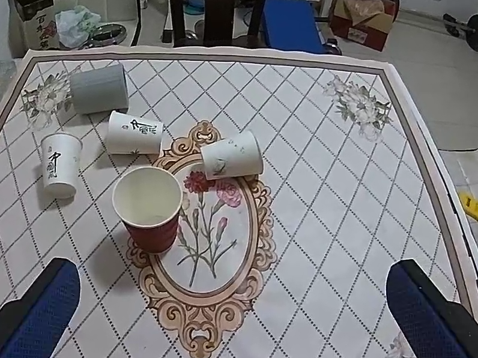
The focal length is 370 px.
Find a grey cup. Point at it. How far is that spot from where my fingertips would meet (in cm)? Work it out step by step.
Where the fingertips would meet: at (234, 258), depth ≈ 12.9 cm
Grey cup: at (98, 90), depth ≈ 64.3 cm
Ahead = object depth - fingertip depth = 64.3 - 12.9 = 51.4 cm
Right of the fingertips ≈ -24.5 cm
Down from the fingertips ≈ -15.7 cm
Straight-line distance = √(ahead² + right² + down²) = √(51.4² + (-24.5)² + (-15.7)²) = 59.1 cm
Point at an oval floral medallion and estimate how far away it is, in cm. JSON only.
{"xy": [208, 229], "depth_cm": 55.8}
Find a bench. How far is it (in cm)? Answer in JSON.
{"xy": [295, 325], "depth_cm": 46.9}
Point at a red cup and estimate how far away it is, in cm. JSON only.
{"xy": [149, 208], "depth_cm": 46.7}
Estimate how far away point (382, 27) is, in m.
2.17
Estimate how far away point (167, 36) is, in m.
2.15
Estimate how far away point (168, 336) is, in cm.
44.8
